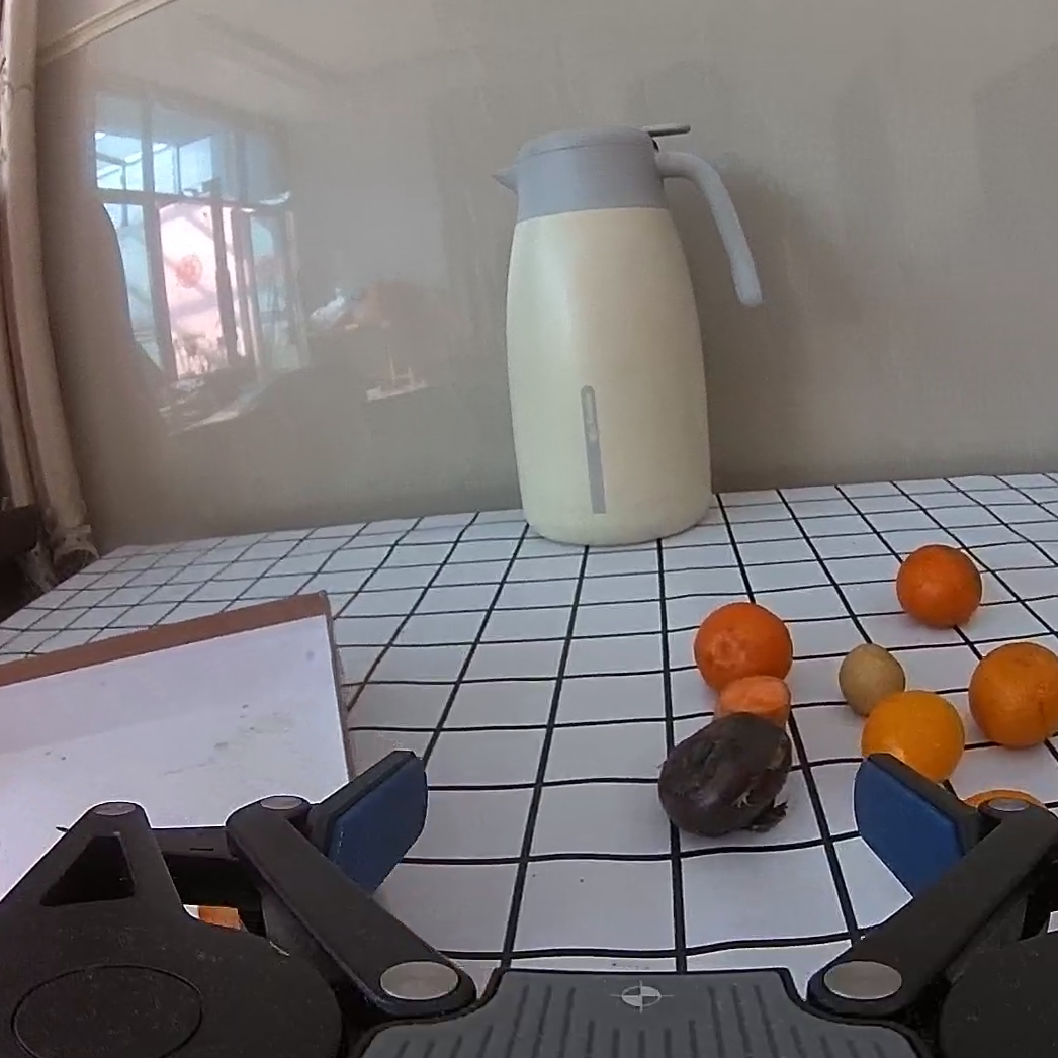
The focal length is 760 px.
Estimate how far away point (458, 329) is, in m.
0.570
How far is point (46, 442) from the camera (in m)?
0.557
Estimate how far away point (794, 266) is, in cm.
54.8
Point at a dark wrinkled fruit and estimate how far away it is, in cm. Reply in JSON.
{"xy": [723, 778], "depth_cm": 21.4}
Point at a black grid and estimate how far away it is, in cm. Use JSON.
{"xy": [538, 674], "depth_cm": 33.7}
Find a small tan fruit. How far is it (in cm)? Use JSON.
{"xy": [870, 674], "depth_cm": 27.2}
